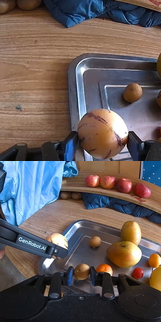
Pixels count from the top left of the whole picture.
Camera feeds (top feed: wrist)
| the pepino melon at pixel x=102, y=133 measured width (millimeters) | 46 |
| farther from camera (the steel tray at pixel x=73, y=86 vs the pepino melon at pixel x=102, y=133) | steel tray |
